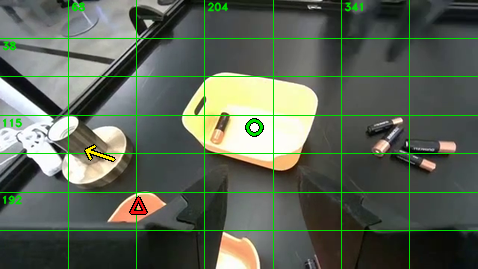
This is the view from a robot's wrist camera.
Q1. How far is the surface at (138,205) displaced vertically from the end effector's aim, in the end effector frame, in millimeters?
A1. The gripper's vertical error to the surface at (138,205), expressed in its own frame, is 107 mm down.

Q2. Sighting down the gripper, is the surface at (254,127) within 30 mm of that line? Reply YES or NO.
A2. NO

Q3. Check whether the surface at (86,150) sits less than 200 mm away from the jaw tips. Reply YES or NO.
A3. NO

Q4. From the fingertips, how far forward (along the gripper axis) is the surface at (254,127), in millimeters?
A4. Projected onto the approach axis, the distance from the fingertips to the surface at (254,127) comes to 250 mm.

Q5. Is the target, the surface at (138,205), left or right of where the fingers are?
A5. Relative to the gripper, the surface at (138,205) is on the left.

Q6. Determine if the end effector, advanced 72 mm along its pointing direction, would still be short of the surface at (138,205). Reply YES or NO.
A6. YES

